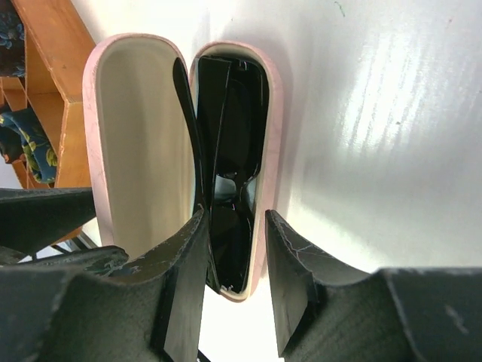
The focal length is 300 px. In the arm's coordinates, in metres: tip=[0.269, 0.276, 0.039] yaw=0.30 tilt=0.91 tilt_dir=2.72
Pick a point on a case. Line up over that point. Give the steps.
Case: at (139, 150)
Where the gripper would land: (259, 204)
Offset right in the image ≈ -0.045 m
Offset up in the image ≈ 0.031 m
Image right, in the arm's axes = (cos(yaw), sin(yaw)) = (cos(0.30), sin(0.30)) = (0.955, 0.296)
Image up, in the arm's axes = (-sin(yaw), cos(yaw)) = (-0.296, 0.955)
Move = offset right * image right + offset up * image up = -0.045 * (0.955, 0.296) + 0.031 * (-0.296, 0.955) = (-0.052, 0.016) m
New position = tip + move = (0.269, 0.276) + (-0.052, 0.016) = (0.217, 0.292) m
Length of the move = sqrt((-0.052)^2 + 0.016^2) = 0.054 m
Lined up before the move (within 0.02 m)? 0.054 >= 0.02, so no
